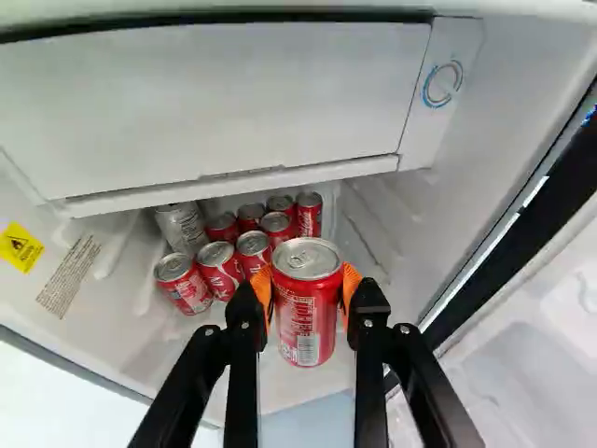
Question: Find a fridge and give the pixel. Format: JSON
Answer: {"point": [373, 219]}

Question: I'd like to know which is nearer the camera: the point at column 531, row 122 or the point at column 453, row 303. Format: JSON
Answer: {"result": "point at column 531, row 122"}

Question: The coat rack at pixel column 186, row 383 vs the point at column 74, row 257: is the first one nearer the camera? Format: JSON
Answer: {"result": null}

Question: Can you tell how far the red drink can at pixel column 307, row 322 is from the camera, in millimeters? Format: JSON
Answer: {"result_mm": 171}

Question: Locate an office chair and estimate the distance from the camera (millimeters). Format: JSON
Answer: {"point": null, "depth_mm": null}

